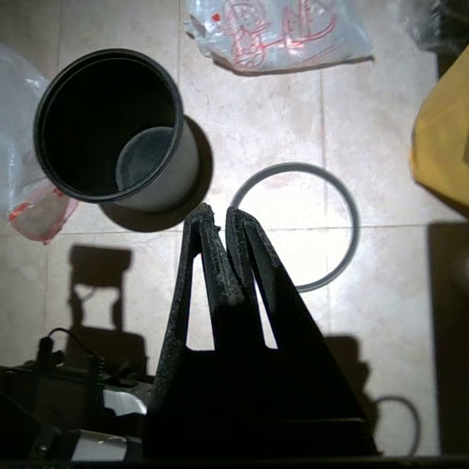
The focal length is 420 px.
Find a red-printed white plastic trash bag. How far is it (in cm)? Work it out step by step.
Pixel: (263, 36)
Edges: (192, 37), (368, 37)
Span in the image = 368 - 192 = 176 px
True span ≈ 34.7 cm
Distance = focal length * true span / span in the image = 420 * 34.7 / 176 = 82.8 cm
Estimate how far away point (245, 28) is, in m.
0.803
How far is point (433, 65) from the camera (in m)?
0.793
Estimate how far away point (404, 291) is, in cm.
76.3
